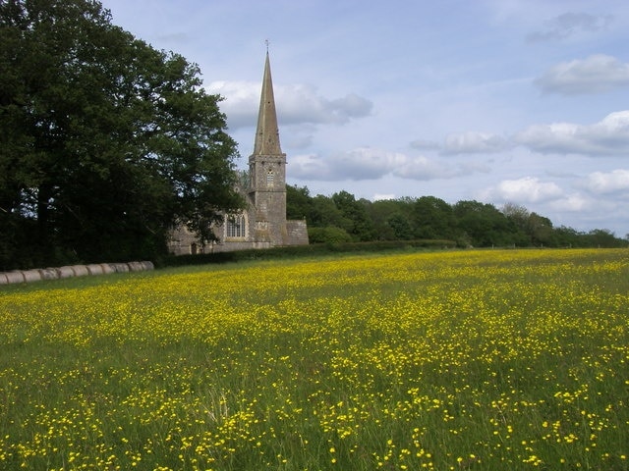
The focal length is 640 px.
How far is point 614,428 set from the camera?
492 cm

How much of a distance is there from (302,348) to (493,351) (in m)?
2.75

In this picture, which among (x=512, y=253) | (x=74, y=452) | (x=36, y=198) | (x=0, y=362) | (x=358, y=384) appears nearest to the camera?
(x=74, y=452)

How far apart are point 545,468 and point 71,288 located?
21.6m

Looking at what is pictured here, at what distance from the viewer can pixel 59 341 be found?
36.8 feet

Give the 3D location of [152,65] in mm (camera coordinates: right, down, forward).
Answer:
(-9367, -9880, 37250)

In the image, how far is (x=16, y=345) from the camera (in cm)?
1121

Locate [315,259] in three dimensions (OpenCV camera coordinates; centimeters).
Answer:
(11, 178, 4759)

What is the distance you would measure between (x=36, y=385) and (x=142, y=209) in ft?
96.2

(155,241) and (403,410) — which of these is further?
(155,241)

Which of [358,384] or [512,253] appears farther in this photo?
[512,253]

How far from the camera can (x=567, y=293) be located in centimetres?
1346

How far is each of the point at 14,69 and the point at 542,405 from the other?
28.3m

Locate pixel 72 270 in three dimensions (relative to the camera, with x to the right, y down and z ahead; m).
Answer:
(-12.04, 1.73, 31.95)

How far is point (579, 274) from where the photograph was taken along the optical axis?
1933 cm

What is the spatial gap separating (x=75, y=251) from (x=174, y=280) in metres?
14.4

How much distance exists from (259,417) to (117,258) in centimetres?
3613

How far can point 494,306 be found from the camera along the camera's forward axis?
12.3m

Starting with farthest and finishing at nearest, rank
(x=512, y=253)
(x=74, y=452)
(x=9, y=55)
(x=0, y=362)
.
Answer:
(x=512, y=253)
(x=9, y=55)
(x=0, y=362)
(x=74, y=452)

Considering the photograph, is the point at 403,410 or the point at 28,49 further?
the point at 28,49

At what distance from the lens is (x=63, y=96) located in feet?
92.6

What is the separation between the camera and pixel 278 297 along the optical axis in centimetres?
1655

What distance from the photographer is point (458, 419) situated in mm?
5539
